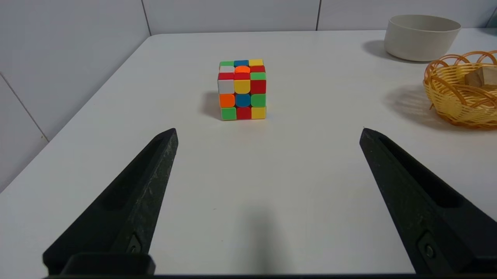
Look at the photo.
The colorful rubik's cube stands 58 millimetres high.
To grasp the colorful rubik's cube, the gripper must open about 54 millimetres.
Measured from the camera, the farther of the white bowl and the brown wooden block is the white bowl.
